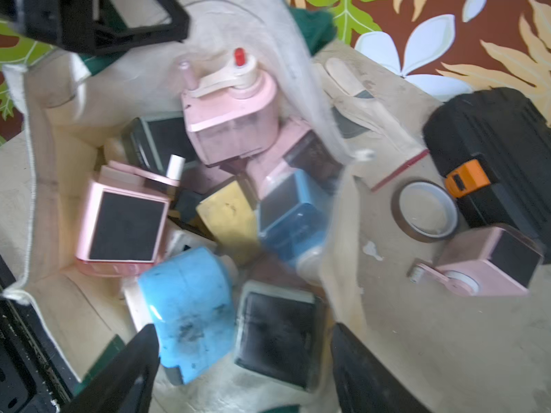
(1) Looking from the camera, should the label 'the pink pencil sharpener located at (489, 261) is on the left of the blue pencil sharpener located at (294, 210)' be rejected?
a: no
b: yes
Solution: b: yes
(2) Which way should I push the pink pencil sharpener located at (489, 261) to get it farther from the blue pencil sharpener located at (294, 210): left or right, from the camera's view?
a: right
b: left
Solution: a: right
